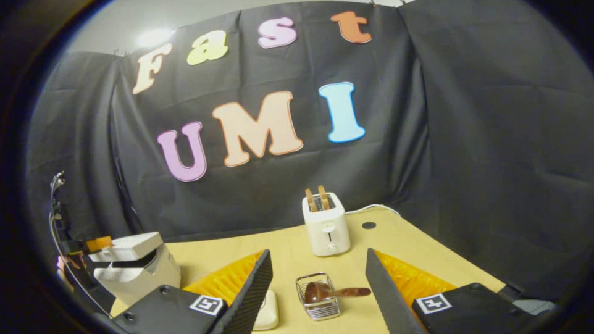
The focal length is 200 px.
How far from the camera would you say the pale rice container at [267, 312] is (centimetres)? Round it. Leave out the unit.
33
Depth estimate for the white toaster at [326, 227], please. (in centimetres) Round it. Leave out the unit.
55
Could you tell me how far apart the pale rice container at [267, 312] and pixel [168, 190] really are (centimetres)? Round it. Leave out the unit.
87
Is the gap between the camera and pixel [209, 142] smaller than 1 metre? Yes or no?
Yes
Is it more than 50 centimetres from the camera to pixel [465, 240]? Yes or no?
Yes
